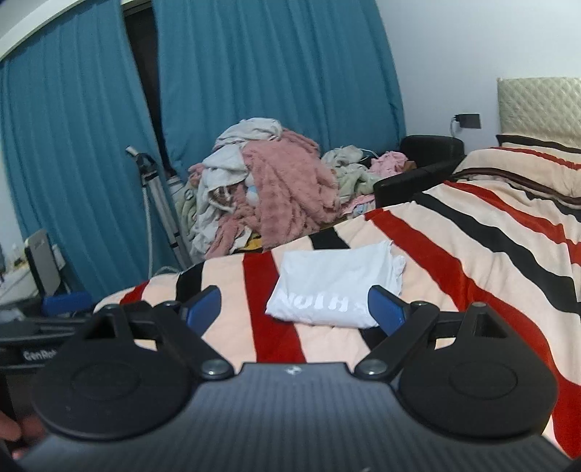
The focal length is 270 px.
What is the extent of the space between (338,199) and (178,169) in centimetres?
105.1

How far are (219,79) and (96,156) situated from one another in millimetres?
988

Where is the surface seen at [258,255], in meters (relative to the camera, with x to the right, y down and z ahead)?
(-0.109, 0.091, 0.802)

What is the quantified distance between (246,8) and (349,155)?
1306 millimetres

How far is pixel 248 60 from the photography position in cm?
155.2

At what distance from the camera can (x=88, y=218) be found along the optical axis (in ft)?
4.922

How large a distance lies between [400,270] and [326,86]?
5.212ft

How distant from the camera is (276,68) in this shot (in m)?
1.629

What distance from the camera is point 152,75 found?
57.20 inches

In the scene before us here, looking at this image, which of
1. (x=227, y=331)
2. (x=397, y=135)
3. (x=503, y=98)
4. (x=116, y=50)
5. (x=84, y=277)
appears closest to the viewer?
(x=227, y=331)

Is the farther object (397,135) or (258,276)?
(397,135)

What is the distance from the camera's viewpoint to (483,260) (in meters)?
0.528

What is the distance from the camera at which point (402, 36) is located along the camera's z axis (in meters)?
1.540

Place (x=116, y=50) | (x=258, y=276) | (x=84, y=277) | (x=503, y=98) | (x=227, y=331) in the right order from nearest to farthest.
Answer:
(x=227, y=331) → (x=258, y=276) → (x=503, y=98) → (x=116, y=50) → (x=84, y=277)

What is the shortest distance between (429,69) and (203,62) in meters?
1.536

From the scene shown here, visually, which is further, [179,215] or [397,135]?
[397,135]

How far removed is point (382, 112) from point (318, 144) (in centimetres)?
66.7

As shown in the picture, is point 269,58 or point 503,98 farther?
point 269,58

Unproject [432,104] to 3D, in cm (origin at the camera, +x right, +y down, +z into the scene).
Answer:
(97.2, -86.0, 159.5)

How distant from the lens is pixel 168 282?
0.761 meters

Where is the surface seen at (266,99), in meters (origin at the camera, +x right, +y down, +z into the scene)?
(-0.195, -0.854, 1.689)

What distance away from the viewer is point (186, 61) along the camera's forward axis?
143.2 centimetres

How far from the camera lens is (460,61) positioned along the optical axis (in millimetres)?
1182
